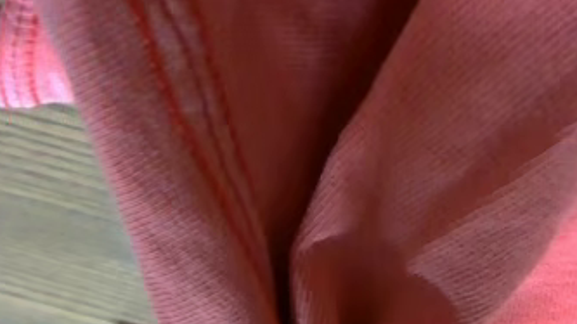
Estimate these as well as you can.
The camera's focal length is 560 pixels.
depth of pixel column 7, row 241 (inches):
11.3
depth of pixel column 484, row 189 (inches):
3.9
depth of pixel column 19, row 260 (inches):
11.9
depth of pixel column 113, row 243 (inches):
10.4
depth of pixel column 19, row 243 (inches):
11.2
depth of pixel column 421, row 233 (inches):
4.0
